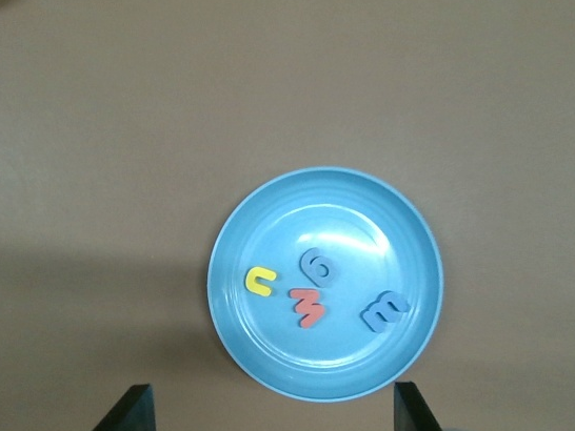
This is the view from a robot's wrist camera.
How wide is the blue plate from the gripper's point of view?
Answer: 19.8 centimeters or so.
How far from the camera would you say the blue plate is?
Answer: The depth is 36.0 centimeters.
